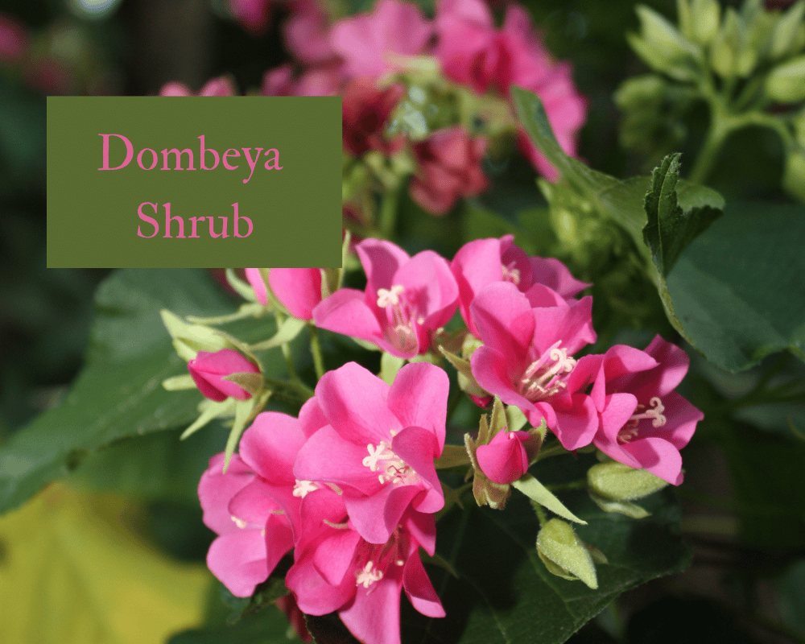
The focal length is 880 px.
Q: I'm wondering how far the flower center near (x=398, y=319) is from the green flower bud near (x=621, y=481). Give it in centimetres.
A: ~6.4 centimeters.
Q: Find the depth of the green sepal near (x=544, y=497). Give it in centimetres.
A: ~18.5 centimeters.
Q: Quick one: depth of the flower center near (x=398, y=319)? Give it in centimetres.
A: ~21.2 centimeters.
